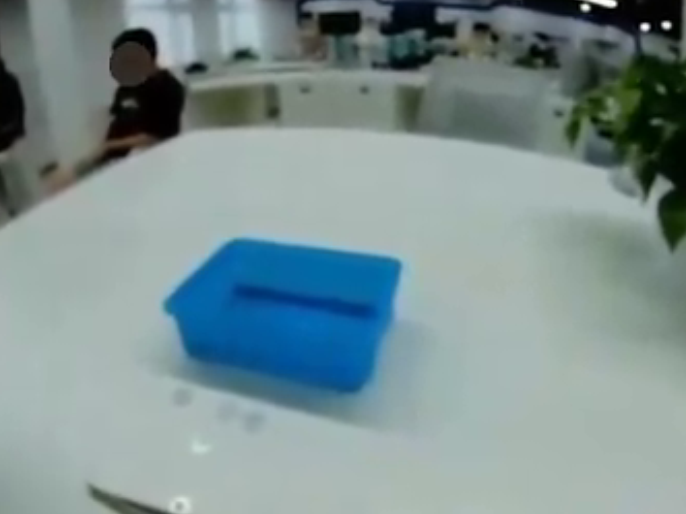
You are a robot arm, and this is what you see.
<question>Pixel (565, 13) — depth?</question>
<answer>About 410.1 centimeters.</answer>
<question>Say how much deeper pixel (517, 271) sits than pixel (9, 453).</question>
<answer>About 23.5 centimeters.</answer>
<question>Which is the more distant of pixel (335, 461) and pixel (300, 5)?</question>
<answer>Pixel (300, 5).</answer>
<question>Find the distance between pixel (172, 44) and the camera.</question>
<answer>About 475.7 centimeters.</answer>
